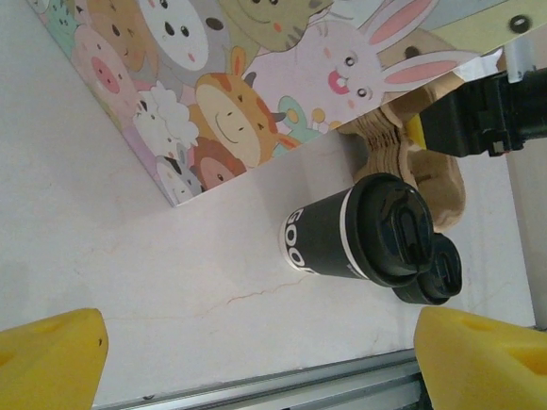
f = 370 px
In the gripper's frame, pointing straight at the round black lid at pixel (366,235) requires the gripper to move down.
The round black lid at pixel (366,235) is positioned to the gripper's right.
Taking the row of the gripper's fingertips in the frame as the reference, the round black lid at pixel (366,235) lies above it.
